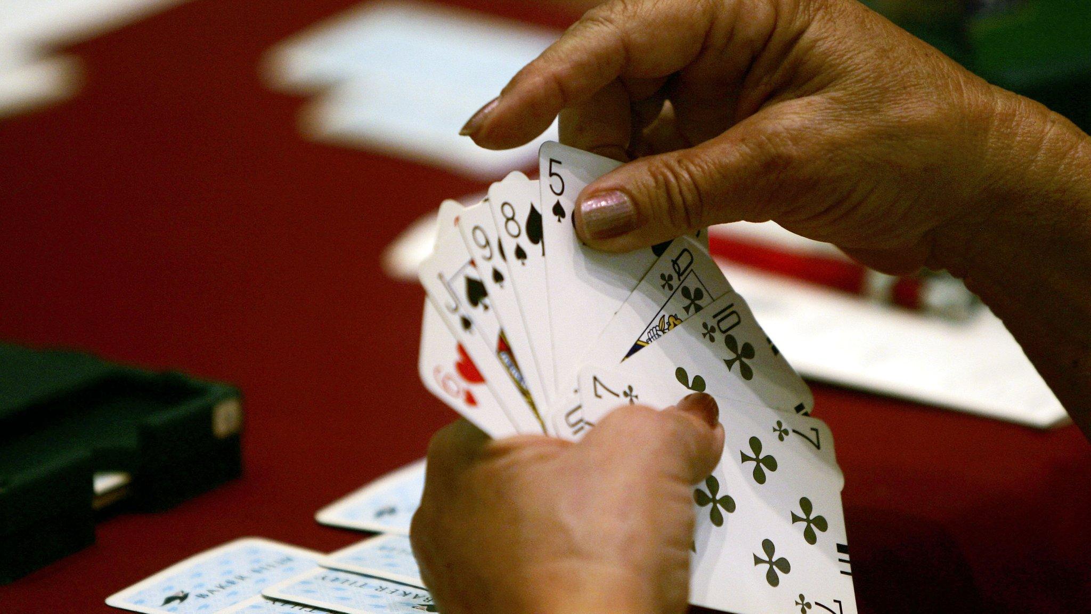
**distance from camera to the eight of spades card at (526, 264)? Round it.**
21 inches.

